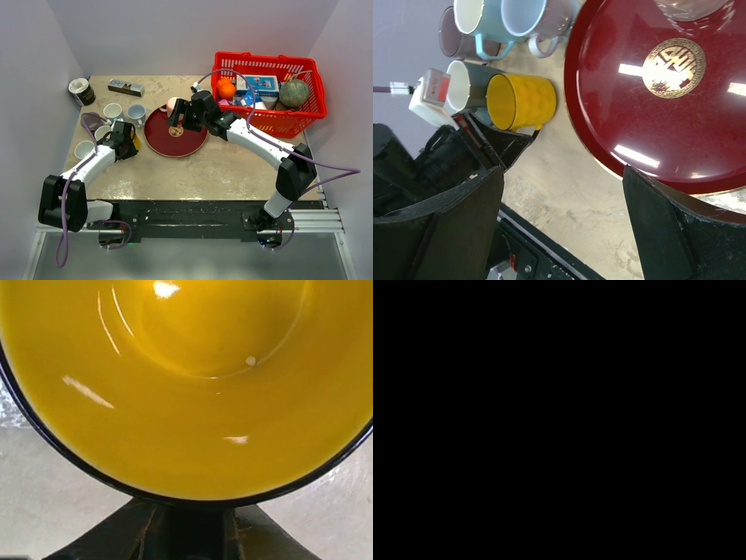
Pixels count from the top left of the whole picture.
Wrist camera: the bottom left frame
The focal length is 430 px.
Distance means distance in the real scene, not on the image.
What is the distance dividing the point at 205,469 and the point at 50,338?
4.8cm

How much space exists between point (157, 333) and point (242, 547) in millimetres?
89

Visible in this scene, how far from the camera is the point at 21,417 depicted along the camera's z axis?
0.596ft

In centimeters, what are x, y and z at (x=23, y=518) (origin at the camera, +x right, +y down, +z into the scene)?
(-7.1, 4.3, 19.7)

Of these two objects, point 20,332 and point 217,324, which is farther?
point 217,324

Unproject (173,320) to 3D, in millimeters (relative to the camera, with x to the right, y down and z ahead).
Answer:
(-4, -35, 150)

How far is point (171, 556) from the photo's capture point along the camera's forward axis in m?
0.112

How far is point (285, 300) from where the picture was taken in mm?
142

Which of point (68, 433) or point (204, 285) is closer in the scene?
point (68, 433)

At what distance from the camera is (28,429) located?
0.184m

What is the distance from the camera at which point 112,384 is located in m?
0.119

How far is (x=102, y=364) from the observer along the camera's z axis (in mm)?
119

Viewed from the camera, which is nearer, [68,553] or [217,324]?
[68,553]

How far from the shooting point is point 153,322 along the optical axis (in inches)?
5.83

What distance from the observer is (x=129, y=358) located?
0.450ft

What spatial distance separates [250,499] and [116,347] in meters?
0.063

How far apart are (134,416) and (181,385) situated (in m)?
0.036
